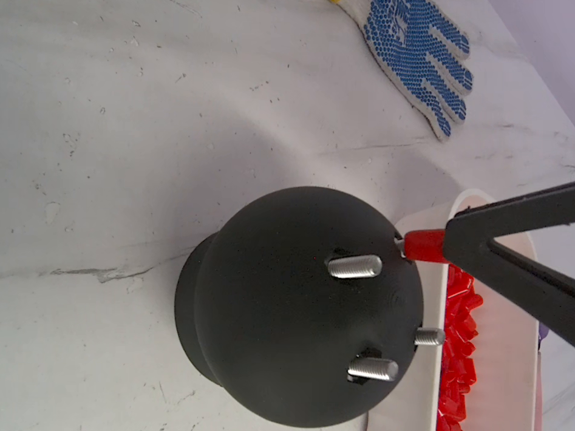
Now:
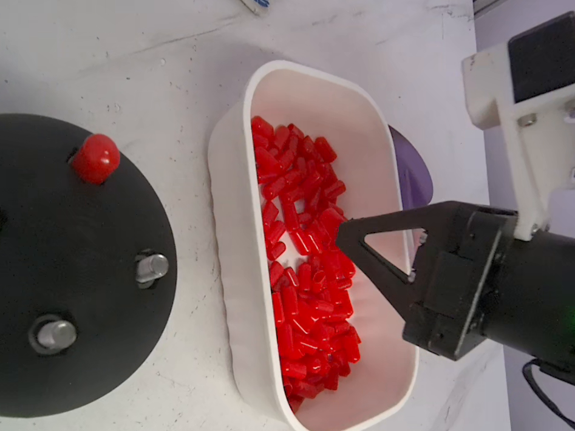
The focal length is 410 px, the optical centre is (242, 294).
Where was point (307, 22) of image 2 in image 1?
[472, 154]
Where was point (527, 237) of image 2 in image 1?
moved
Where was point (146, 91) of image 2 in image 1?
[354, 180]
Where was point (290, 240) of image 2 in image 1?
hidden
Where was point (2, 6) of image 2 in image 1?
[282, 94]
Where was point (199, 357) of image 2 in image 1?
hidden
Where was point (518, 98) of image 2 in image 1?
moved
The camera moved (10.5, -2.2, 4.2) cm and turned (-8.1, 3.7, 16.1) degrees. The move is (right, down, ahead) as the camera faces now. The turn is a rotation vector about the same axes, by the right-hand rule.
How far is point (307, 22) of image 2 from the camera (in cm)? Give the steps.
Same point in image 1: (472, 154)
Lens distortion: small, but non-square pixels can throw off triangulation
Depth ≈ 39.6 cm
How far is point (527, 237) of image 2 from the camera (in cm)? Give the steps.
Same point in image 1: it moved, so can't triangulate
Depth ≈ 19.4 cm
